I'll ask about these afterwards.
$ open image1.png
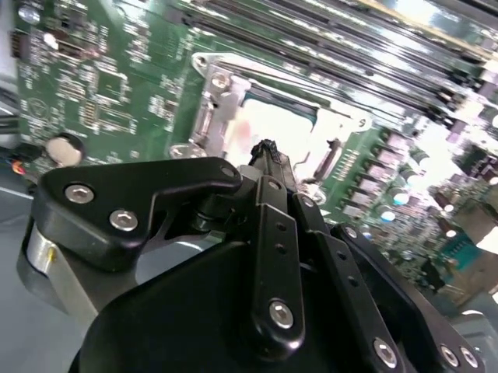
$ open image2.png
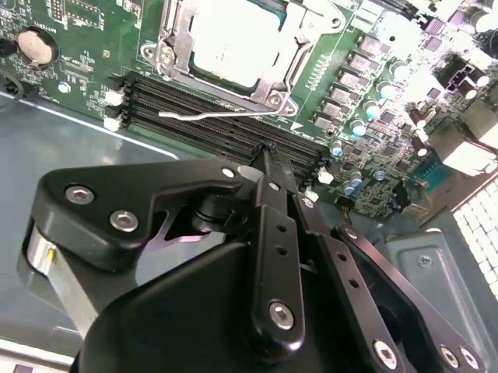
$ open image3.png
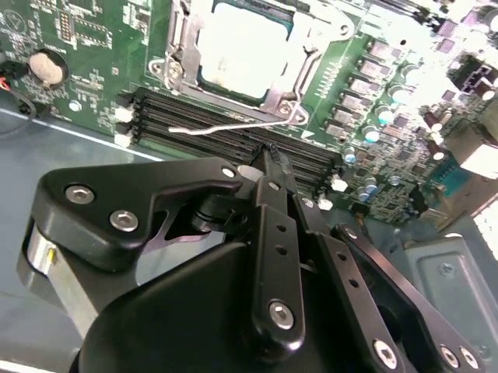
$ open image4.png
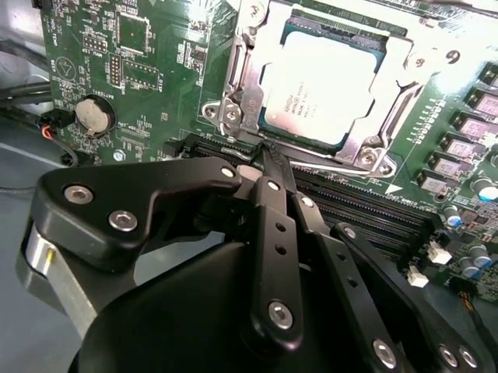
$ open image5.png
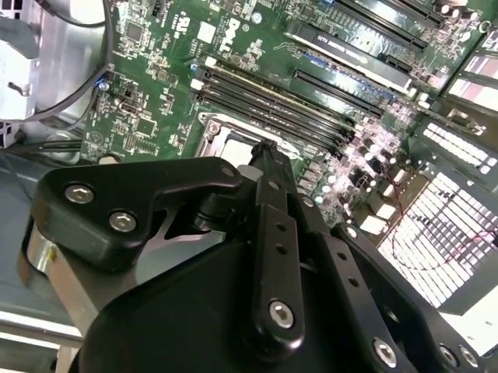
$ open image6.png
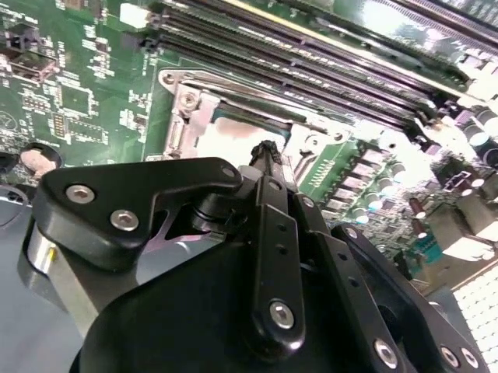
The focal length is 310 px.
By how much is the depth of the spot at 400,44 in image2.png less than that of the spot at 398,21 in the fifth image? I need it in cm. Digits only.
7.8
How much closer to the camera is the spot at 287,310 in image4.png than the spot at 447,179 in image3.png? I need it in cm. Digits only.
14.1
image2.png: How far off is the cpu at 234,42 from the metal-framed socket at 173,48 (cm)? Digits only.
3.6
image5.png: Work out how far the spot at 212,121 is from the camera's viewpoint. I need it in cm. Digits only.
27.8
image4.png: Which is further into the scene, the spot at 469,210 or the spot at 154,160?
spot at 154,160
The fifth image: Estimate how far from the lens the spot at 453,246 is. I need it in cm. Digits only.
23.2
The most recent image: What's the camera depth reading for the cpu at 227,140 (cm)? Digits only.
16.7
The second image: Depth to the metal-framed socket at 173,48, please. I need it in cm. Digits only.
17.7
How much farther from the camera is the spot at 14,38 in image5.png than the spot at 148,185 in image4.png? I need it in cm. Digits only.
9.3
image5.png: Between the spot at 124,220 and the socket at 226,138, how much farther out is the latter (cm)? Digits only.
21.1
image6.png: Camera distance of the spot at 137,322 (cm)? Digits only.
5.7
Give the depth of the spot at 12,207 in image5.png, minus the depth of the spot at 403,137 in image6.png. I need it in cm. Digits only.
9.1
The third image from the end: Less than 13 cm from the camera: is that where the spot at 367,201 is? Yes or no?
no
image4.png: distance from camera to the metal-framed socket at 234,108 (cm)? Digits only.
15.1
